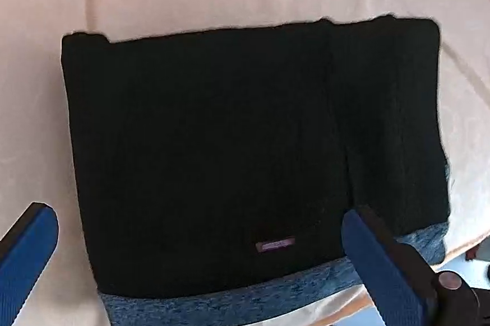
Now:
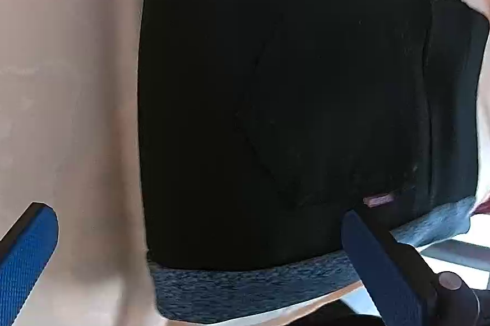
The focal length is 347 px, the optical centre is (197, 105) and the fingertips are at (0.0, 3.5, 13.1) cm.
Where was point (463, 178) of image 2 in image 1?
[403, 213]
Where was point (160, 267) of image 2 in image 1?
[112, 297]
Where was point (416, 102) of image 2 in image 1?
[322, 149]
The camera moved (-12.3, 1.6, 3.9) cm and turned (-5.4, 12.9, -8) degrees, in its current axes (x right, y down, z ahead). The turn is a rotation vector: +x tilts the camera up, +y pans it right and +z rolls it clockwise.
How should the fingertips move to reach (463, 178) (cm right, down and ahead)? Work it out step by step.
In image 1: (403, 213)
Lens distortion: too large to triangulate
Estimated depth ≈ 21.9 cm
Right of the camera ≈ 22.0 cm
Down from the camera ≈ 6.1 cm
Offset = (right, down, depth) − fingertips = (22.0, 6.1, 21.9) − (0.0, 3.5, 13.1) = (22.0, 2.6, 8.8) cm
Between the fingers? no
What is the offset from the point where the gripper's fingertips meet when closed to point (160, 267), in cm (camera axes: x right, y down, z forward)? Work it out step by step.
In image 1: (112, 297)
Lens distortion: too large to triangulate
Estimated depth ≈ 17.1 cm
Right of the camera ≈ -2.0 cm
Down from the camera ≈ 8.7 cm
Offset = (right, down, depth) − fingertips = (-2.0, 8.7, 17.1) − (0.0, 3.5, 13.1) = (-2.0, 5.2, 4.0) cm
Between the fingers? no
